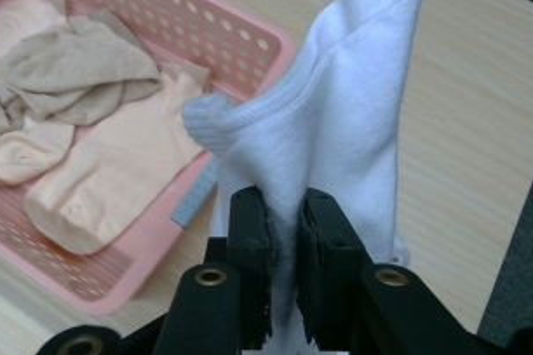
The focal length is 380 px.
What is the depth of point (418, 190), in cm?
30.9
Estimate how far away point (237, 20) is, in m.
0.258
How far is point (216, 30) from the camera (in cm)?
27.8
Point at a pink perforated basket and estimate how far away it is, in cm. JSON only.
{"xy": [188, 26], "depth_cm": 29.4}
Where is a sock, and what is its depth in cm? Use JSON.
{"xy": [91, 195], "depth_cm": 29.1}
